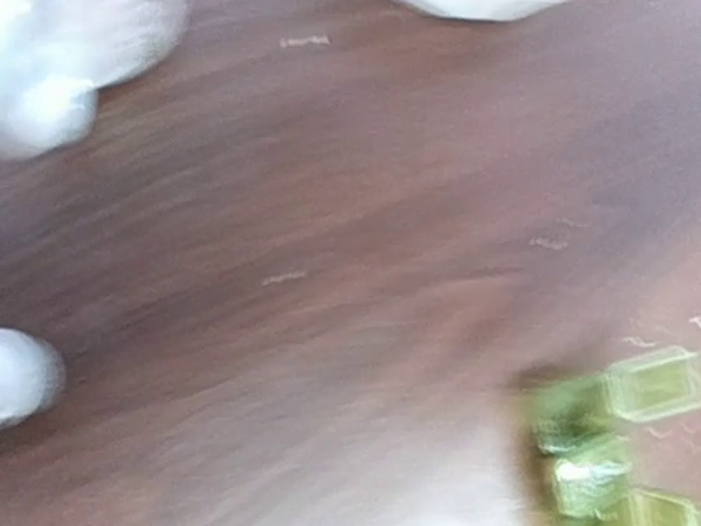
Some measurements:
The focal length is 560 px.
Between the spot at <101, 321> and the spot at <513, 101>, the one that lies farther from the camera is the spot at <513, 101>.
Between the spot at <614, 12> and the spot at <319, 454>, the one that lies farther from the camera is the spot at <614, 12>.
Between the spot at <591, 265> and the spot at <65, 248>, the one that lies farther from the camera is the spot at <591, 265>.
The camera sees the spot at <453, 424> at a depth of 227 millimeters.
The estimated distance from the spot at <614, 12> to the spot at <319, 454> is 327 millimeters.
